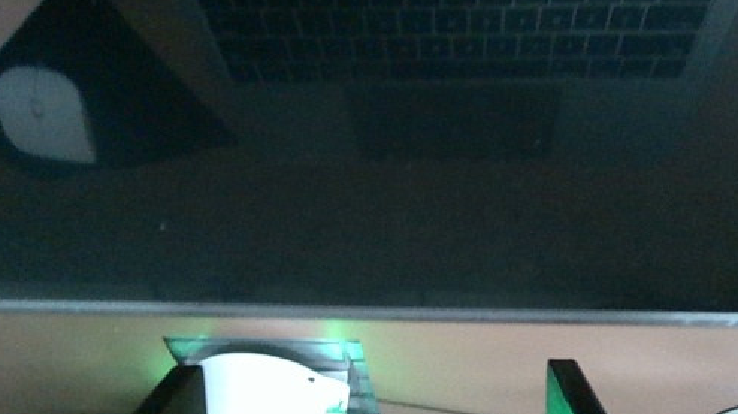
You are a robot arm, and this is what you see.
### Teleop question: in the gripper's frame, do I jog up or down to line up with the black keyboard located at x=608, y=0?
up

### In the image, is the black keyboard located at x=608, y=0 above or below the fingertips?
Above

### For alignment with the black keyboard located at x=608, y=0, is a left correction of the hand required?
No

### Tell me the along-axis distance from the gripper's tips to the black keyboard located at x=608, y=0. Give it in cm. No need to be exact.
4

